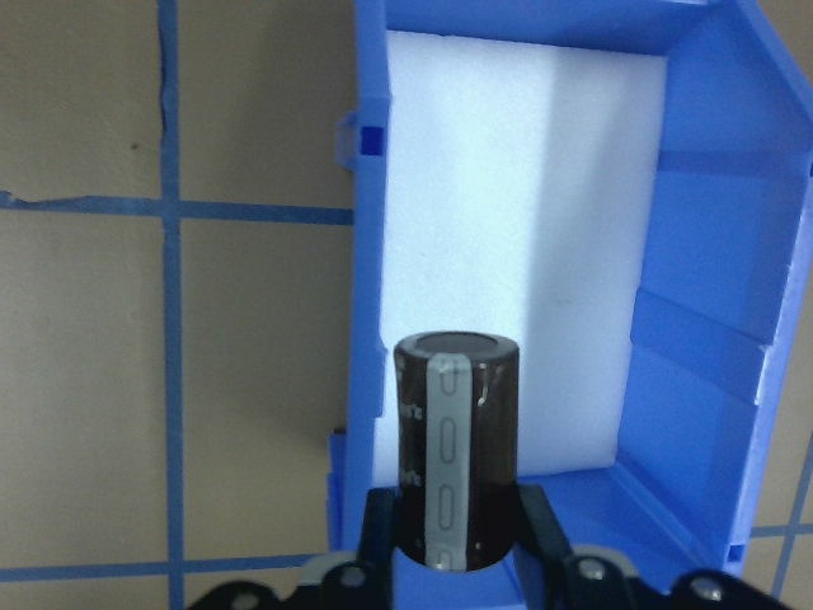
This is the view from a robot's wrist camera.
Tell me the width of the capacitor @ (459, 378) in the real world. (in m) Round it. 0.03 metres.
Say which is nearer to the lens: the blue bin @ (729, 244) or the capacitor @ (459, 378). The capacitor.
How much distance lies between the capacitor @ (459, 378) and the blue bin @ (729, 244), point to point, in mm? 253 millimetres.
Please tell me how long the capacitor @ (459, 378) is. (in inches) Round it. 2 inches.
